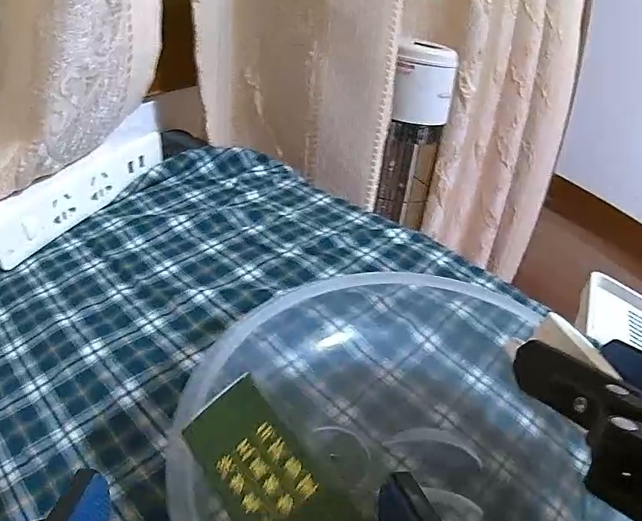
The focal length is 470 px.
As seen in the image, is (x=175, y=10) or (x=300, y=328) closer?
(x=300, y=328)

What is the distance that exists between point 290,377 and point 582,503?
0.177 m

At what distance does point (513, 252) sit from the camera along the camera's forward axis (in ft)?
5.211

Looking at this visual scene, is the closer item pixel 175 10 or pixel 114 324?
pixel 114 324

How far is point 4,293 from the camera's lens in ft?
0.916

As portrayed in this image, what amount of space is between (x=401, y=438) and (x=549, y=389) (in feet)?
0.261

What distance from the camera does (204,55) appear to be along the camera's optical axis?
1.539ft

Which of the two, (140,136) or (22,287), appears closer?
(22,287)

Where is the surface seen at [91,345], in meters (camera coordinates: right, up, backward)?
(-0.134, -0.047, -0.246)

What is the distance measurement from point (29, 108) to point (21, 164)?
0.142 ft

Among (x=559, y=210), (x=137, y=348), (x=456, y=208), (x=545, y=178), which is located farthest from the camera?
(x=559, y=210)

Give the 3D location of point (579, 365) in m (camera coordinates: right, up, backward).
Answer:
(0.108, -0.037, -0.169)

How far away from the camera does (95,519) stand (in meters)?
0.082

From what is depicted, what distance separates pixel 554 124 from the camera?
4.392 ft

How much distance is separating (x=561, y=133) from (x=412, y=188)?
103.3cm

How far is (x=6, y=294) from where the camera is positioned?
0.278 metres

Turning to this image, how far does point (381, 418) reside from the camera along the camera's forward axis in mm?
230

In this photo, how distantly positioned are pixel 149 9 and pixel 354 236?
0.817ft

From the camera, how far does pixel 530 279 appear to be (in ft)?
6.245

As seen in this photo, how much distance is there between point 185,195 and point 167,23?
22.1cm

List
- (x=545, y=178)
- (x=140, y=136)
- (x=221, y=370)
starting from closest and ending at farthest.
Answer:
(x=221, y=370) → (x=140, y=136) → (x=545, y=178)

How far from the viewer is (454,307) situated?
0.278 metres

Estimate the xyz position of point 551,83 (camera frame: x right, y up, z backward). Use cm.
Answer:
(70.6, 55.5, -122.0)
